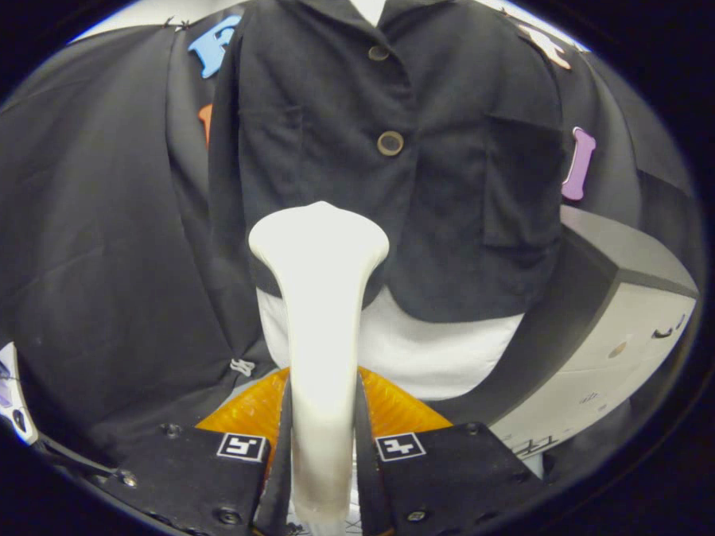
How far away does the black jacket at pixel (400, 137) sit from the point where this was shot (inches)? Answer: 8.2 inches
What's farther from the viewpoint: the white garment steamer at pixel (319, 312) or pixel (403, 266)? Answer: Pixel (403, 266)
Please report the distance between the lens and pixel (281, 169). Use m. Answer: 0.245 metres
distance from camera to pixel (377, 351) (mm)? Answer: 310 millimetres
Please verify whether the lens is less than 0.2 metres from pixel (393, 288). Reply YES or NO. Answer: NO
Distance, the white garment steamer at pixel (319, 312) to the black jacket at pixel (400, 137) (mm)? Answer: 192 millimetres
